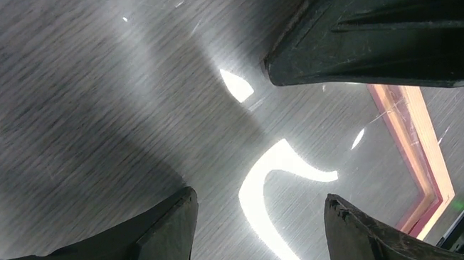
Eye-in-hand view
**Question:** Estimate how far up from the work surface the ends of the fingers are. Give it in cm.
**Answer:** 2.2

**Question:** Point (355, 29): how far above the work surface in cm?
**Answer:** 4.7

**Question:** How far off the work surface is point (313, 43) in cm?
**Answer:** 3.5

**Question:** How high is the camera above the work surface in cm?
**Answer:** 13.1

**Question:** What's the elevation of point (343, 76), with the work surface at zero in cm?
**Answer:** 3.8

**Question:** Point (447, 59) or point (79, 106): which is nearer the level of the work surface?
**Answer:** point (79, 106)

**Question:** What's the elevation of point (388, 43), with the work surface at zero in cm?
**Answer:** 5.3

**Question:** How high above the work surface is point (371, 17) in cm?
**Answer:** 5.1

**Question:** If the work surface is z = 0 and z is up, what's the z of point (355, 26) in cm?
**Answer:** 4.8

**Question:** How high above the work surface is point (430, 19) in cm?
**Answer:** 6.7

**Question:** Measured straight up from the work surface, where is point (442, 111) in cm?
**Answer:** 0.0

